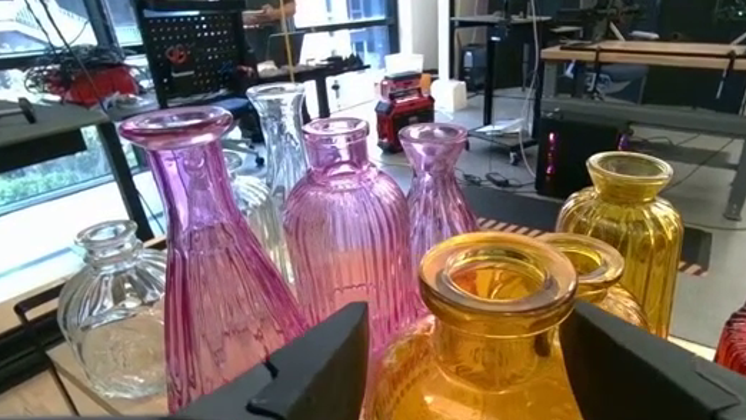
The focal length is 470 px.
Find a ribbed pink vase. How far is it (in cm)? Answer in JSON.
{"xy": [442, 219], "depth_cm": 25.5}
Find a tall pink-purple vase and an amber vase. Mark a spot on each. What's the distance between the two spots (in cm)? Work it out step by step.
Tall pink-purple vase: at (347, 212), depth: about 21.2 cm
Amber vase: at (616, 212), depth: about 19.7 cm
Gap across the image: about 11.7 cm
Depth gap = 21.2 - 19.7 = 1.5 cm
Distance = sqrt(gap across the image^2 + depth gap^2) = sqrt(11.7^2 + 1.5^2) = 11.8 cm
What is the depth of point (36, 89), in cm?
202.2
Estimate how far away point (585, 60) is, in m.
2.722
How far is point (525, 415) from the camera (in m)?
0.097
